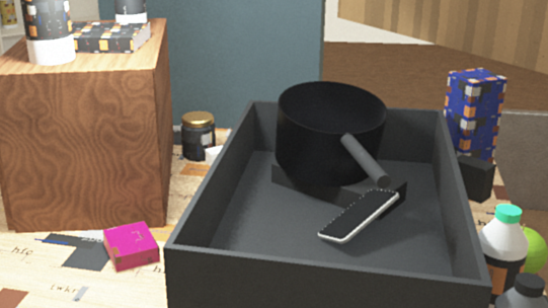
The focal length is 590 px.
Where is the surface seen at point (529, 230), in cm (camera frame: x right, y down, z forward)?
(37.5, 11.3, 93.2)

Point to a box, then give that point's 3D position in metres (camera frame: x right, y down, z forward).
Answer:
(476, 177), at (0.367, 0.043, 1.136)

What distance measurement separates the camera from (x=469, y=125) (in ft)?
4.019

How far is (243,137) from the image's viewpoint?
3.995 ft

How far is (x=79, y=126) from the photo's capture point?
3.113 feet

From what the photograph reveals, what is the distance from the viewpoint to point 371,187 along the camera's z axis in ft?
3.612

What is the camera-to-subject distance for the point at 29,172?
972 mm

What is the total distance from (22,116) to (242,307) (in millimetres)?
473

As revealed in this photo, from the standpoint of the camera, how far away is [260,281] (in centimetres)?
76.8

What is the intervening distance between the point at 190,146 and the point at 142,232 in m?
0.340

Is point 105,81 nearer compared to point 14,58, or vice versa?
point 105,81

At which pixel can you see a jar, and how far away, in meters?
(198, 135), 1.266 meters

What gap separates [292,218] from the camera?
1.079 m

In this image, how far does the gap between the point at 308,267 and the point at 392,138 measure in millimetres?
604

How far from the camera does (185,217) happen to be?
845mm

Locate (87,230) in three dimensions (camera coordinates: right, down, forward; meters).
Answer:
(-0.330, 0.136, 1.029)

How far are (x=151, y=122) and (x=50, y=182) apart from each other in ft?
0.686
